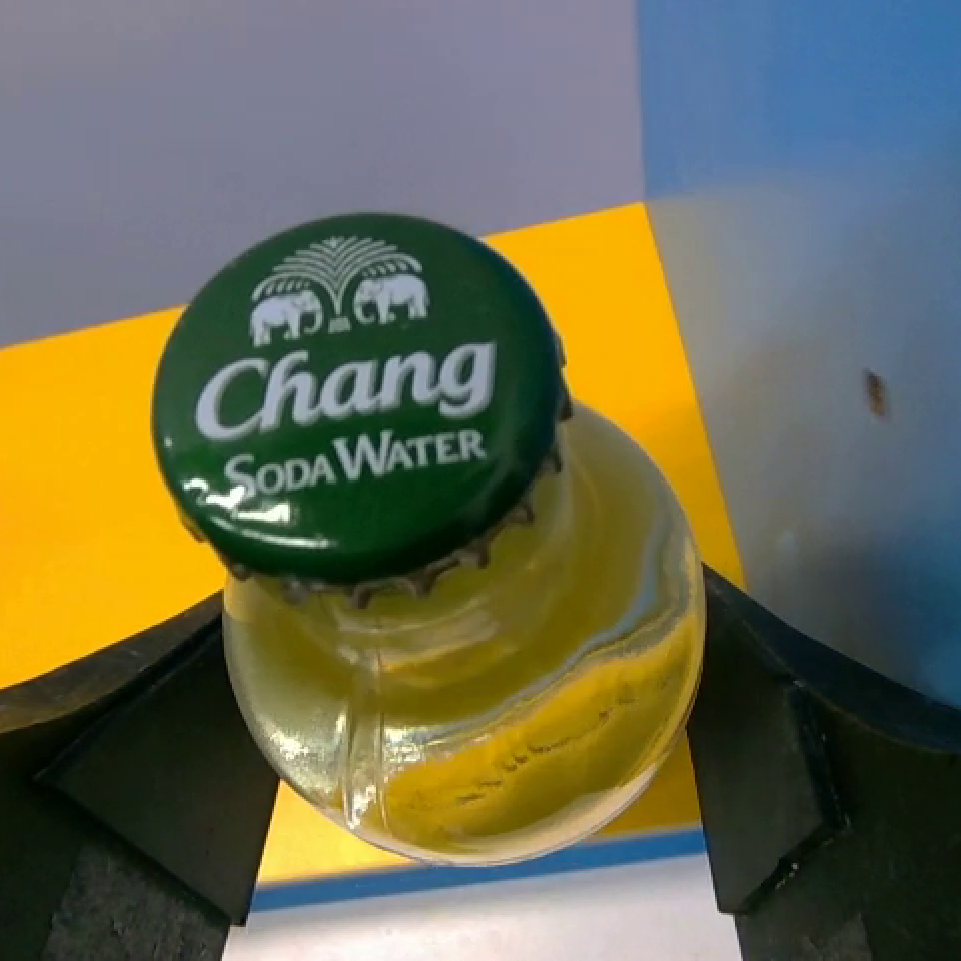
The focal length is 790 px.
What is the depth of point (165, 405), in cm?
7.2
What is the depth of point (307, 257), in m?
0.075
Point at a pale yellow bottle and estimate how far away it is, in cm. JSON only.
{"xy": [465, 589], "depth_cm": 7.6}
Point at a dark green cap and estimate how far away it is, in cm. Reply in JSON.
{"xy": [357, 399], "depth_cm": 6.9}
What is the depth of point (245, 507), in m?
0.068
